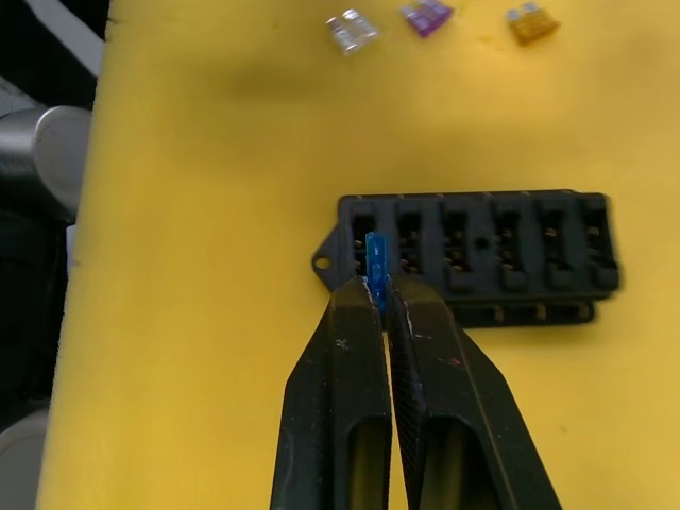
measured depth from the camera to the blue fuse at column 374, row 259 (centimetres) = 10.7
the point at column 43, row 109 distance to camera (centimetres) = 32.3
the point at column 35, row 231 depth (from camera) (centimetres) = 32.0
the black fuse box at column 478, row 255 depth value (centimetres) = 13.3
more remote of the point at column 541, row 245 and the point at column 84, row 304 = point at column 84, row 304
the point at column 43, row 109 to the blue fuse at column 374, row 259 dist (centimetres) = 34.4
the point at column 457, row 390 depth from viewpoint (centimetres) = 6.2
